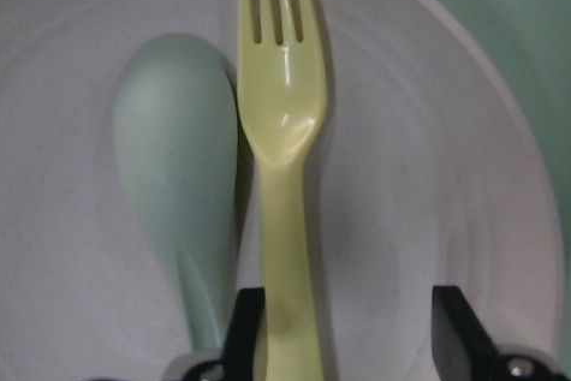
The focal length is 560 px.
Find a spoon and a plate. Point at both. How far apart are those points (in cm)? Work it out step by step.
Spoon: at (174, 125), depth: about 15.4 cm
Plate: at (46, 296), depth: about 17.4 cm
Gap in the image plane: about 7.0 cm
Depth gap = 17.4 - 15.4 = 2.0 cm
Distance = sqrt(gap in the image plane^2 + depth gap^2) = sqrt(7.0^2 + 2.0^2) = 7.3 cm
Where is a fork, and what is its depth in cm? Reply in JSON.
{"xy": [281, 67], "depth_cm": 15.7}
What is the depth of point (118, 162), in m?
0.16
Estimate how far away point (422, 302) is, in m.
0.17
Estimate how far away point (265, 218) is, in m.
0.16
